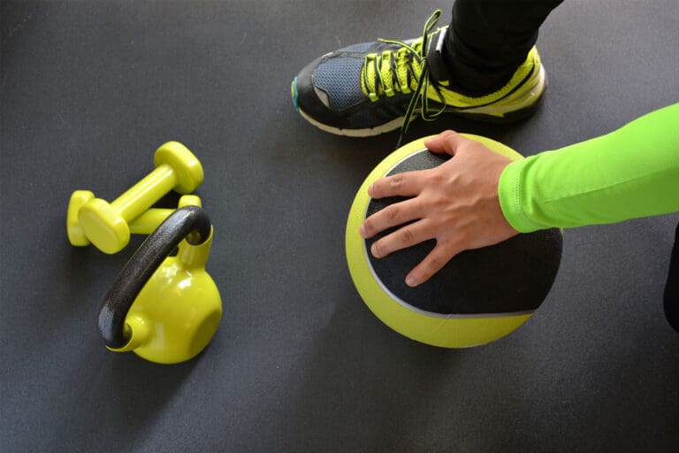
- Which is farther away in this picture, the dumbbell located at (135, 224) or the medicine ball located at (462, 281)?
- That would be the dumbbell.
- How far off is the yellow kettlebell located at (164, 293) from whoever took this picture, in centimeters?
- It's 87.1 centimeters away.
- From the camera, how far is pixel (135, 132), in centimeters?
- It's about 100.0 centimeters away.
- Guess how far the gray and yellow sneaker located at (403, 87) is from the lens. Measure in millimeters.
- Roughly 936 millimeters.
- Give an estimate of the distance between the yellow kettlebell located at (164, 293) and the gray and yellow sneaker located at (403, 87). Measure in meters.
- It's about 0.359 meters.
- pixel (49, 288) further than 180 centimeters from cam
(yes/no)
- No.
